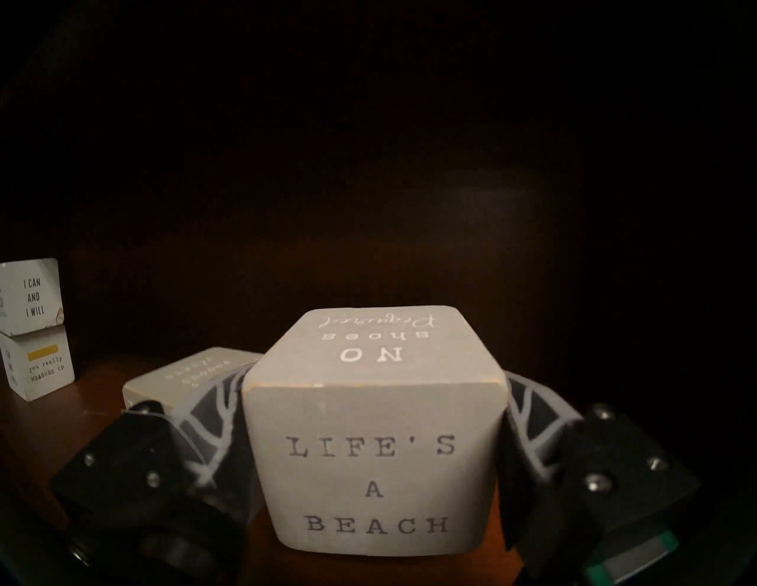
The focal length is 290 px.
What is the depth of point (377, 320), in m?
0.124
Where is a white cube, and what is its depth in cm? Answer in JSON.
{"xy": [374, 408], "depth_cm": 7.6}
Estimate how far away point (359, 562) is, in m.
0.112
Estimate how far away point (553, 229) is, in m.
0.286
